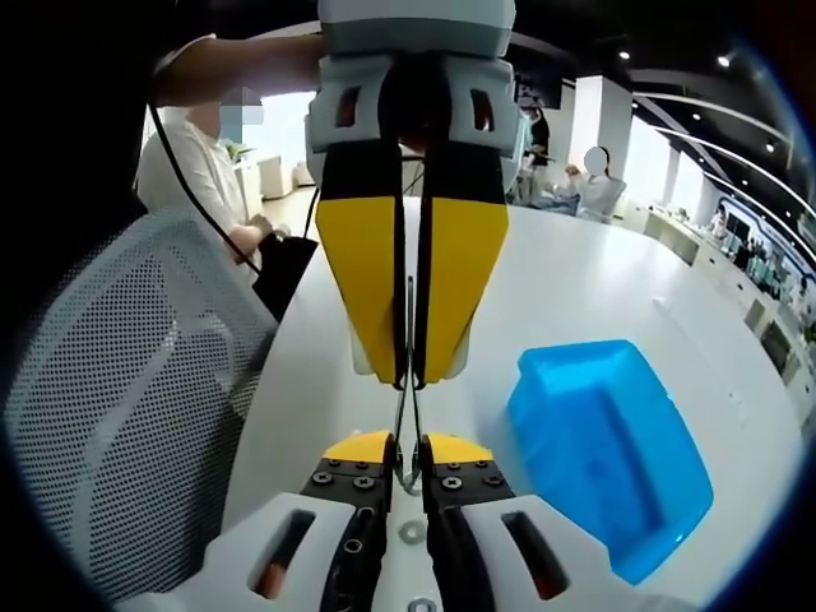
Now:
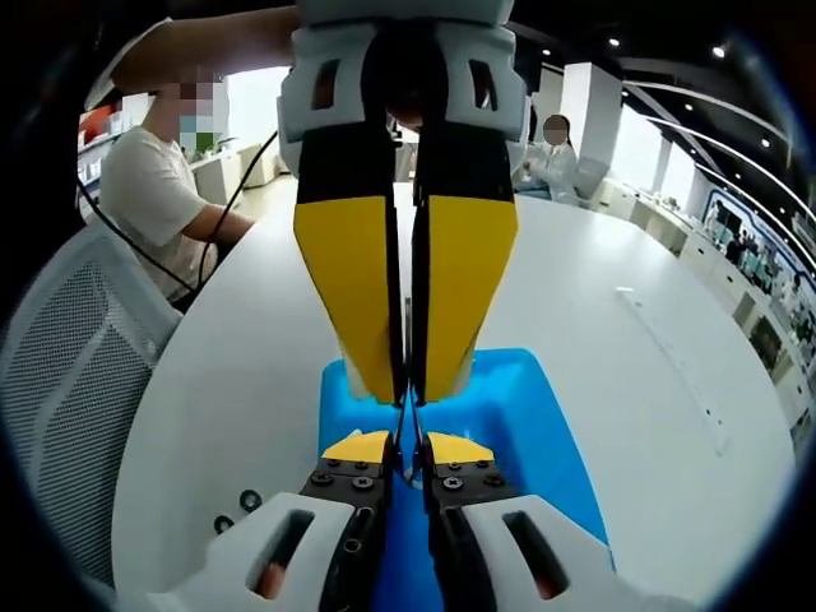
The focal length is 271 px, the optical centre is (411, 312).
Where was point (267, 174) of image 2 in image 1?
[285, 186]
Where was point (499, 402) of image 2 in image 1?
[607, 381]
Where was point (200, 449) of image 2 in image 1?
hidden
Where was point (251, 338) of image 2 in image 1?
hidden
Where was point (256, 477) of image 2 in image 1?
hidden
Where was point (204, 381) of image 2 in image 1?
[341, 386]
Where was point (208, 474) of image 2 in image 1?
hidden
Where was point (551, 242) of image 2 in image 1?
[597, 259]
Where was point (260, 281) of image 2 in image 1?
hidden
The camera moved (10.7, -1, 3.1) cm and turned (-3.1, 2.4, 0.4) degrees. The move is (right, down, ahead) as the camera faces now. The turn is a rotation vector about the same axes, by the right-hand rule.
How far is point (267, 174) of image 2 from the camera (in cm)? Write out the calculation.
Same point in image 1: (285, 186)
Lens distortion: too large to triangulate
Depth by eye ≈ 324.2 cm
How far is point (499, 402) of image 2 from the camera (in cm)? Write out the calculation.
Same point in image 1: (607, 381)
Lens distortion: too large to triangulate
Depth by eye ≈ 16.8 cm
